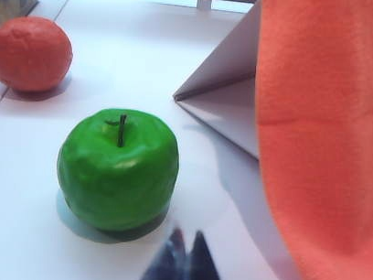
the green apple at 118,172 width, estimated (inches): 3.1
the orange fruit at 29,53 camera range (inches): 14.6
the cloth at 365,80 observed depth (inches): 10.6
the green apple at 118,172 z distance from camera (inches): 10.0
